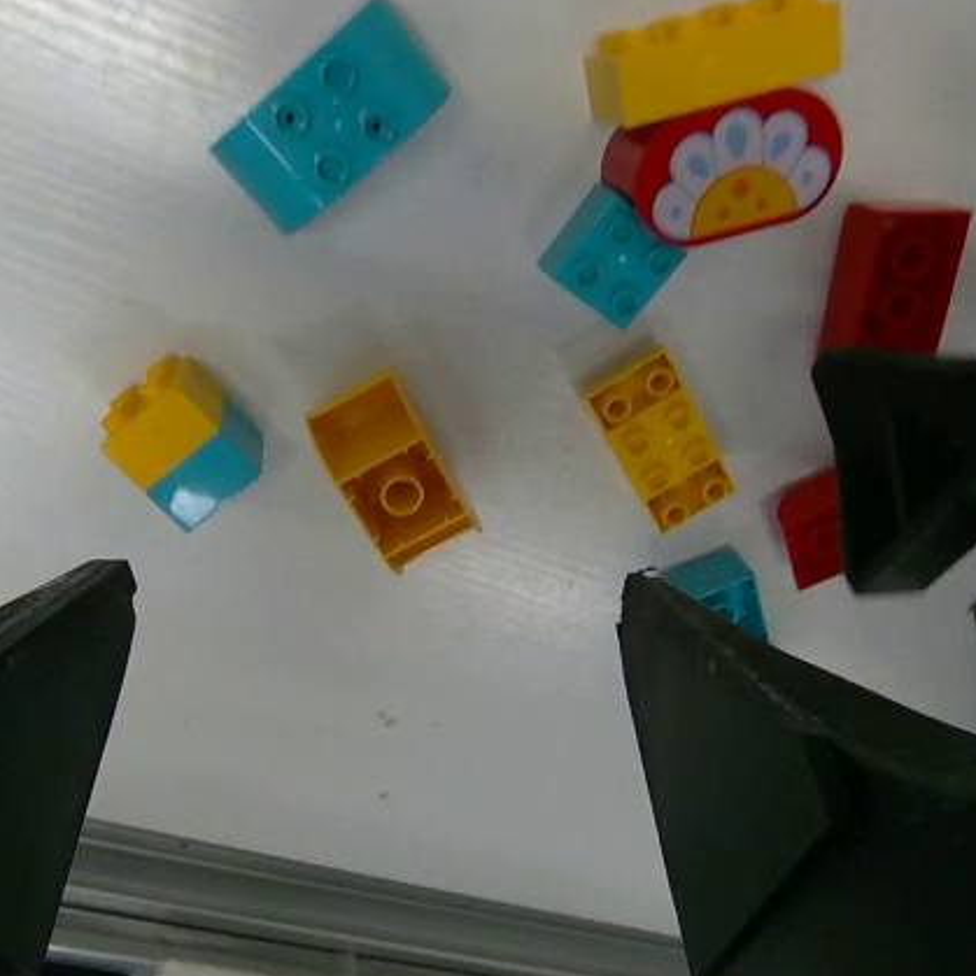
> If the gripper fingers can only open to 9 centimeters, is the cyan brick at 606,257 narrow enough to fit between them?
Yes
> Is the yellow brick at 730,52 less broad than 5 centimeters?
Yes
> how far and which way, in camera directions (left/right, up/down, forward/back), is the cyan brick at 606,257 from the yellow brick at 730,52?
Left by 2.8 centimeters, down by 4.9 centimeters and forward by 3.0 centimeters
